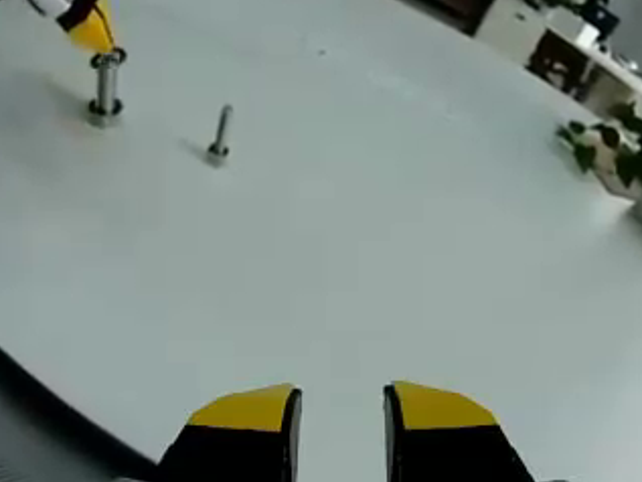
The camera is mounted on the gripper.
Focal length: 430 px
(1) Is the upright threaded stud at (108, 90) more in the foreground than the point at (511, 43)?
Options: No | Yes
Solution: Yes
(2) Depth of the small bolt at (219, 136) from the viewer?
Options: 675 millimetres | 367 millimetres
Solution: 367 millimetres
(3) How far is the point at (250, 177) from me, looking through this camera?
Options: 602 millimetres | 160 millimetres | 249 millimetres | 387 millimetres
Solution: 387 millimetres
(4) Looking at this photo, what's the depth of the point at (47, 304)?
Options: 243 millimetres | 26 millimetres | 116 millimetres | 55 millimetres
Solution: 243 millimetres
